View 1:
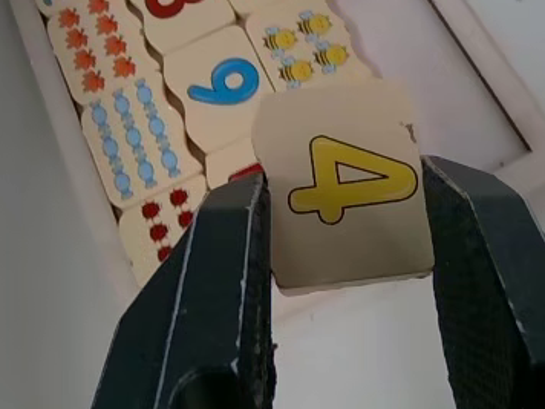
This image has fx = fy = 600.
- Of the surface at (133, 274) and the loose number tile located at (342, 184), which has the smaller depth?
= loose number tile located at (342, 184)
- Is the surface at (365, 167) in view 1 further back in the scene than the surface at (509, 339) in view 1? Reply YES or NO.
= YES
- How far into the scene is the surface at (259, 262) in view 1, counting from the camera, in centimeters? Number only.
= 8
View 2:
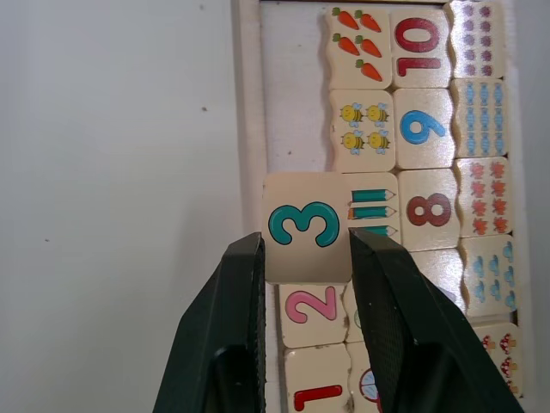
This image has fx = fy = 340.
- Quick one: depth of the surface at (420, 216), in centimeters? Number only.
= 15
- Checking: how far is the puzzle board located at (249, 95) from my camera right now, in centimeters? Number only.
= 14
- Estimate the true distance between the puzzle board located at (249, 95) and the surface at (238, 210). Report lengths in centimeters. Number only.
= 5
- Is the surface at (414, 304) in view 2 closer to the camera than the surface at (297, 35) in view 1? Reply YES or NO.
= YES
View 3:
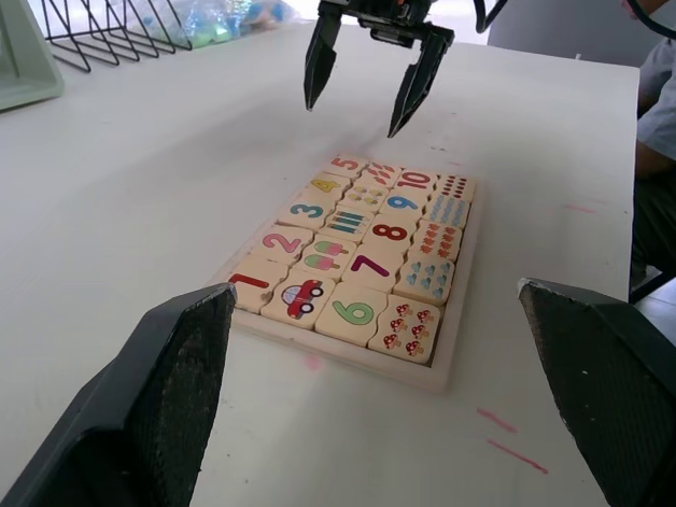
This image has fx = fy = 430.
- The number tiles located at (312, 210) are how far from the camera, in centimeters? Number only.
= 28
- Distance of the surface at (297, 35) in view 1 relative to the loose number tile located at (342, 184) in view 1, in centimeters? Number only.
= 9
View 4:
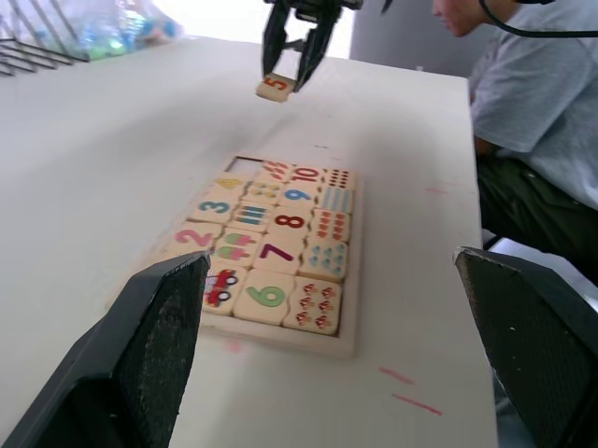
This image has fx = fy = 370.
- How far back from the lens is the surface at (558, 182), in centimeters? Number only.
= 79
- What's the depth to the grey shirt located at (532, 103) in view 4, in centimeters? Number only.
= 73
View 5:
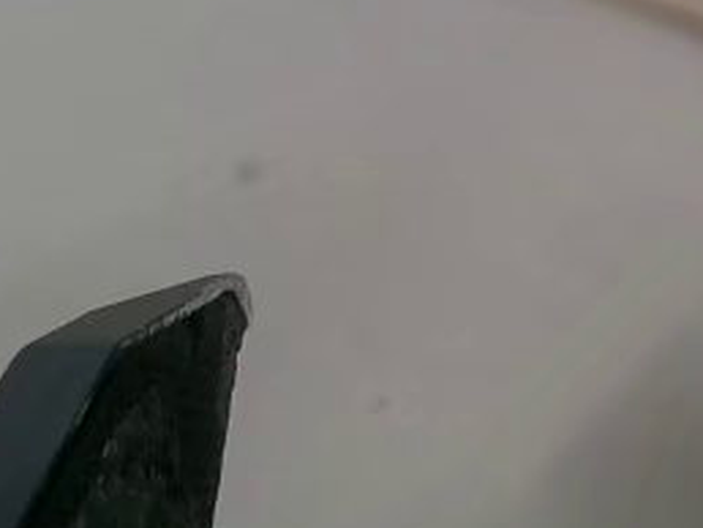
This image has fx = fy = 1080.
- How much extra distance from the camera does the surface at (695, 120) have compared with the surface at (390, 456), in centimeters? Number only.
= 4
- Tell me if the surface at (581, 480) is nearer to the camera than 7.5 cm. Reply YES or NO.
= NO
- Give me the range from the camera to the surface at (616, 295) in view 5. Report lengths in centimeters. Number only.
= 16
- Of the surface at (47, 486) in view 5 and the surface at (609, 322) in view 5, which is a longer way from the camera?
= surface at (609, 322) in view 5
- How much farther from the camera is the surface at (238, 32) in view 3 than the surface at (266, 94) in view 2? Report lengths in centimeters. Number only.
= 52
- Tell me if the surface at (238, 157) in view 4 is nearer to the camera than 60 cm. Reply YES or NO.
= YES
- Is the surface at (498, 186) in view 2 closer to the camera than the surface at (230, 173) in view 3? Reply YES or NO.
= YES
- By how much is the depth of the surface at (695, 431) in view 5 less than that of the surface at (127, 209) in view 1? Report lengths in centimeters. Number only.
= 3
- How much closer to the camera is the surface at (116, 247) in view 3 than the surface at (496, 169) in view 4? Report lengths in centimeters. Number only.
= 60
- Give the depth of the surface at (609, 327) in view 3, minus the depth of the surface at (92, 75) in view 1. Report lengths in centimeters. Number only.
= -11
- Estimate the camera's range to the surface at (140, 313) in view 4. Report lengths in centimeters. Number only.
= 6
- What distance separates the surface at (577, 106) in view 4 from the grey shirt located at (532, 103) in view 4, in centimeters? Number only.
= 10
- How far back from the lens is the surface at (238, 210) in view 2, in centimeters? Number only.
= 14
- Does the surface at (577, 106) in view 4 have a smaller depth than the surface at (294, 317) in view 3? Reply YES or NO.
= NO
